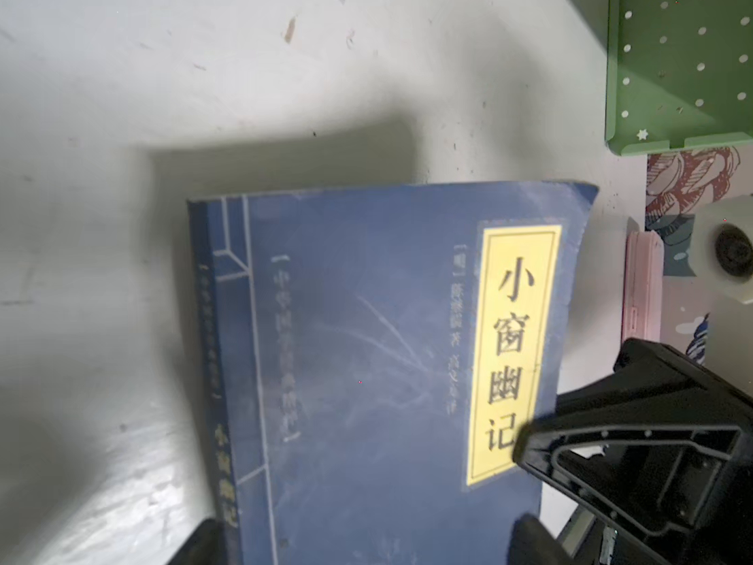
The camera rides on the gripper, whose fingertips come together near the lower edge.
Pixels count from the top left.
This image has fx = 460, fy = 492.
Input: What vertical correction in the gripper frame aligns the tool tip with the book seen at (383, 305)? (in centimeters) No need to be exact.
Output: up 2
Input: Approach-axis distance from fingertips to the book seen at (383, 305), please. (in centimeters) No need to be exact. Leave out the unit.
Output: 5
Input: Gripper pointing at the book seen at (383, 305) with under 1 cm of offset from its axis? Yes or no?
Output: No.
